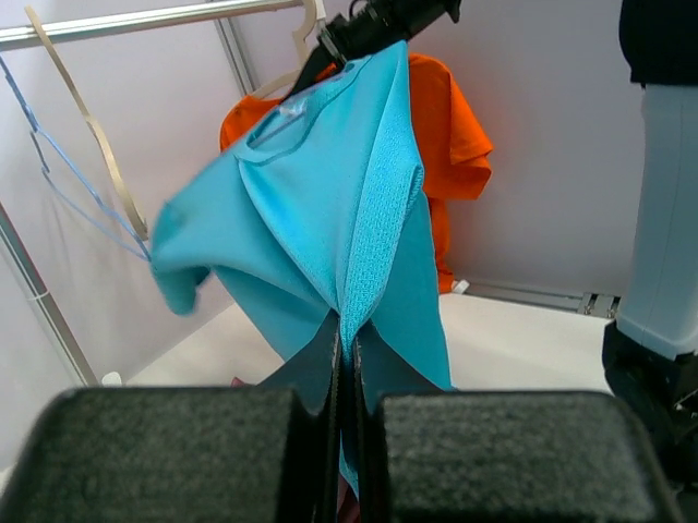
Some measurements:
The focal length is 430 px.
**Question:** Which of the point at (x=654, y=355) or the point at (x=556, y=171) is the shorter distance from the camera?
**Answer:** the point at (x=654, y=355)

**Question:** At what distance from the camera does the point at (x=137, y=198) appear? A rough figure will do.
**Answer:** about 76 cm

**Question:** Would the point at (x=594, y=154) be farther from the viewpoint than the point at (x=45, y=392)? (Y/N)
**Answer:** N

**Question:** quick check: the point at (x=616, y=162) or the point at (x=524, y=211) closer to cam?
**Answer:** the point at (x=616, y=162)

